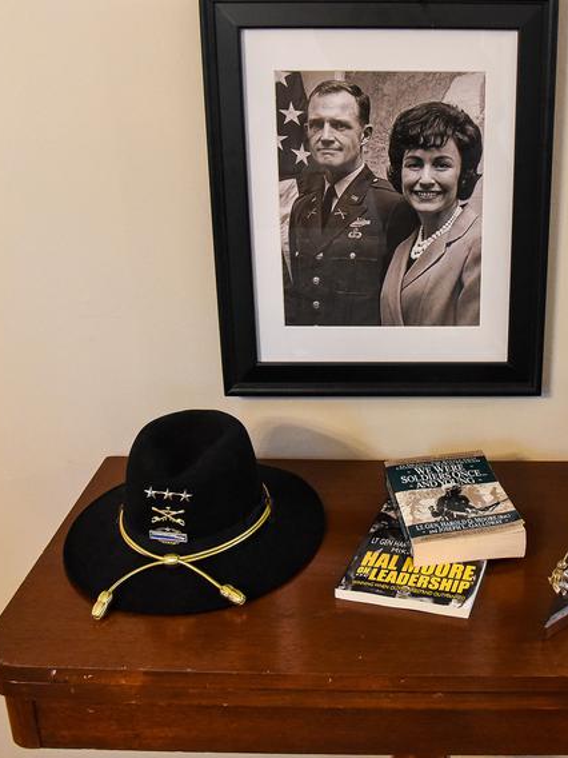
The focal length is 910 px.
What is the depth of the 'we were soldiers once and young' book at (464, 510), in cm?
104.6
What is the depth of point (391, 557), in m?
0.989
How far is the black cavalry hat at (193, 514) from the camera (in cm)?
100.7
